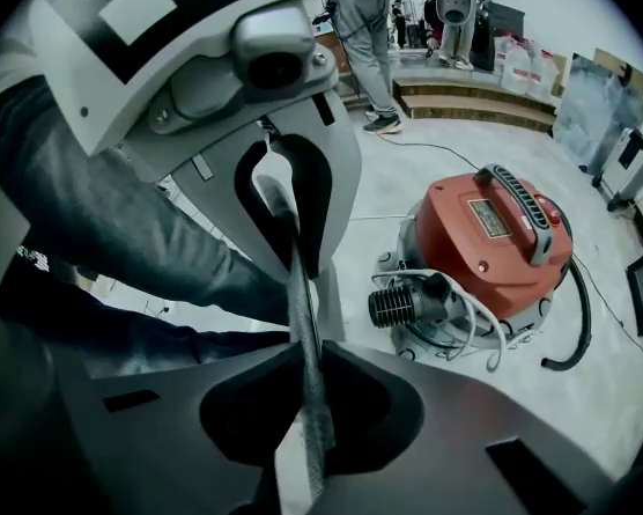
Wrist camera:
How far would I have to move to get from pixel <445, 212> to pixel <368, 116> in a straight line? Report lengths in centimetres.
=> 160.3 cm
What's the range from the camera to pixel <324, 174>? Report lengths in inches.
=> 4.3 in
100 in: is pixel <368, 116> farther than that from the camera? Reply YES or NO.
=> NO
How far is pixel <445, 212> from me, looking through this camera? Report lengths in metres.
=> 0.187 m
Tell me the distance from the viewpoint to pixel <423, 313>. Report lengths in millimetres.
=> 187 mm
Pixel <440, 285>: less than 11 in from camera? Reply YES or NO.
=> YES
